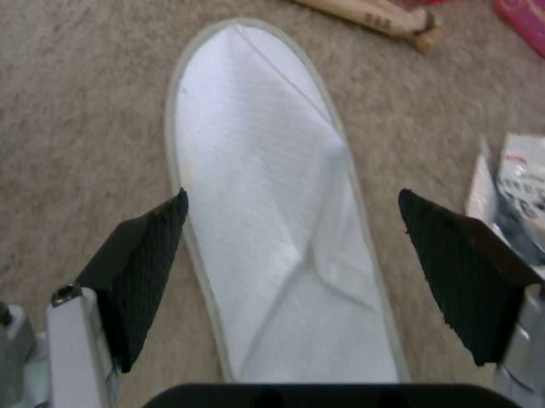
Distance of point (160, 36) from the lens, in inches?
7.8
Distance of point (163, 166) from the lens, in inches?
6.6
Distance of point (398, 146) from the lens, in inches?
7.4
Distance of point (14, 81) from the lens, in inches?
7.4
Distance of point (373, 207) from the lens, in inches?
6.9
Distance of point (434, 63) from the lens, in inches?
8.4
